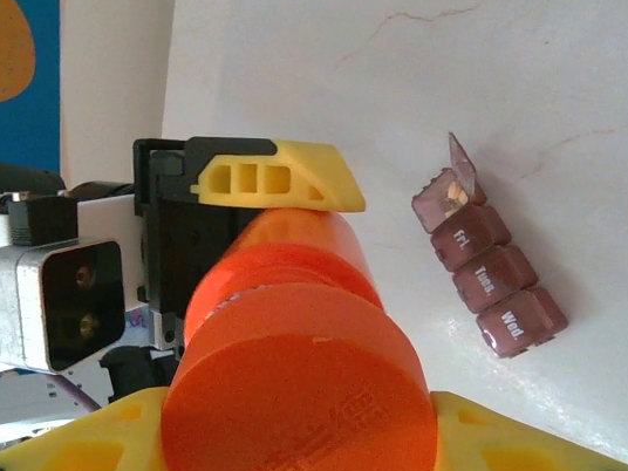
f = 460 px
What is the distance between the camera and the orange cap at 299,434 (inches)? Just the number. 3.0
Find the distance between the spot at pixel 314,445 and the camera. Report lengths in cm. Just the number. 7.8
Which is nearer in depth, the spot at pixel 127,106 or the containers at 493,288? containers at 493,288
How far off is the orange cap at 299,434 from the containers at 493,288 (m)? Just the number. 0.217
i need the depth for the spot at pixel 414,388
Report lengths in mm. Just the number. 76
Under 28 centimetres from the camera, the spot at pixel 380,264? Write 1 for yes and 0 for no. 0
